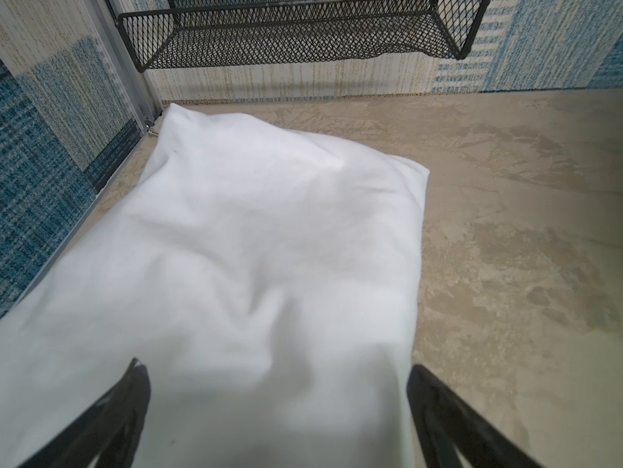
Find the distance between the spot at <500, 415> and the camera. roughly 157 mm
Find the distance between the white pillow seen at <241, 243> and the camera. roughly 148 mm
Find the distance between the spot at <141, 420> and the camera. roughly 83 mm
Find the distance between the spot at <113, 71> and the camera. roughly 339 mm
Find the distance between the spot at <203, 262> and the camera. roughly 135 mm
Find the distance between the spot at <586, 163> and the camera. roughly 284 mm
